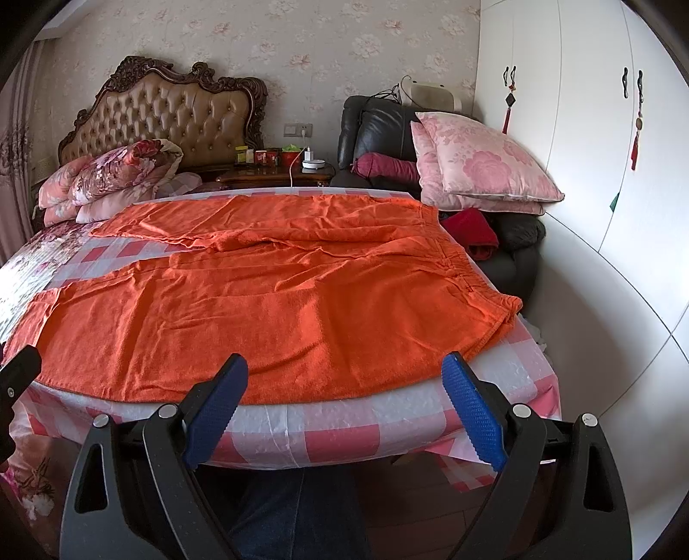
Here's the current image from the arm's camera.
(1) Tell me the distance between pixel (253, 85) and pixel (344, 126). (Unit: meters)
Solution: 0.64 meters
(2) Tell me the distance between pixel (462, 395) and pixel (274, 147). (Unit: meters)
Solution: 1.68 meters
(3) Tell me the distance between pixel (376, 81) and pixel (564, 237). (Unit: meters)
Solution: 1.32 meters
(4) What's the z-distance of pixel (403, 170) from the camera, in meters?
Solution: 1.05 meters
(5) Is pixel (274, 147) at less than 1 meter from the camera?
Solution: no
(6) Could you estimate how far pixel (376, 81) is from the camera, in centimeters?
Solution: 124 centimeters
